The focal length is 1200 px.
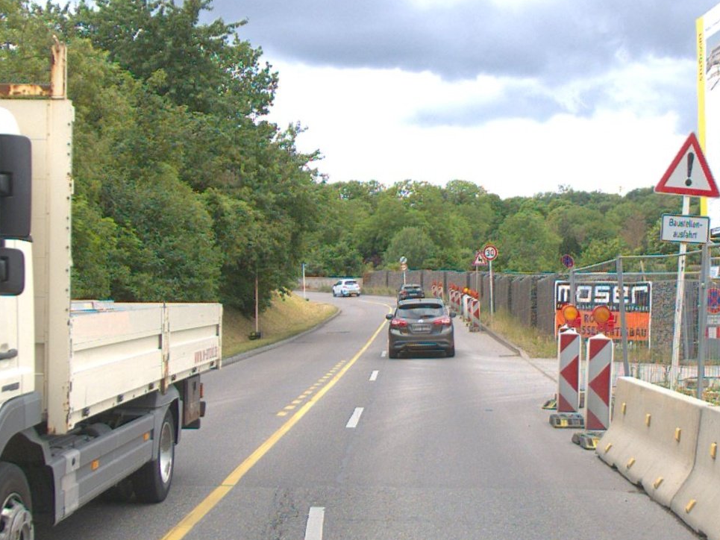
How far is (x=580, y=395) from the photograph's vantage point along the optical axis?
16.0 m

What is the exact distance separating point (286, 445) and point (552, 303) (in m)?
21.2

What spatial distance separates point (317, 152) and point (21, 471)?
43160mm

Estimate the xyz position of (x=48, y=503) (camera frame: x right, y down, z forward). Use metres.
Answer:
(-1.66, 1.18, 6.44)

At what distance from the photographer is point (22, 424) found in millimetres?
6024

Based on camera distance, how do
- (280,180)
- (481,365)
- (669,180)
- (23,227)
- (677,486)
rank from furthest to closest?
(280,180) > (481,365) > (669,180) > (677,486) > (23,227)

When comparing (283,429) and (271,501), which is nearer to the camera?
(271,501)

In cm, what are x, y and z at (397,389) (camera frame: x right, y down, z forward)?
(69, 207, 2181)

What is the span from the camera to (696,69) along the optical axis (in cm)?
3267

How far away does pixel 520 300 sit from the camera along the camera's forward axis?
143 ft

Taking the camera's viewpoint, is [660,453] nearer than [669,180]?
Yes

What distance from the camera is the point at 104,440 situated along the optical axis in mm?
7584

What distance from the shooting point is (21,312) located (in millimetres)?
6111

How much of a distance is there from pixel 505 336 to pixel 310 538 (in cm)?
3202

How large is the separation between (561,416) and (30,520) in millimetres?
10618

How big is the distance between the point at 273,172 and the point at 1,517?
39.9m

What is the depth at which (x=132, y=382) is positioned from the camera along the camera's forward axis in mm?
7728

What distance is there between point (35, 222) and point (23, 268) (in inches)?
49.5

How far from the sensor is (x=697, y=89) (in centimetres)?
3255

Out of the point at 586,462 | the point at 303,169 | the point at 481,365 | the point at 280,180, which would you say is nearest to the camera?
the point at 586,462

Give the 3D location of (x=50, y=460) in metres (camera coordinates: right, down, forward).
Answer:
(-1.68, 0.99, 6.57)

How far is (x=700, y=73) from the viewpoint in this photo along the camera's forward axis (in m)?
32.6
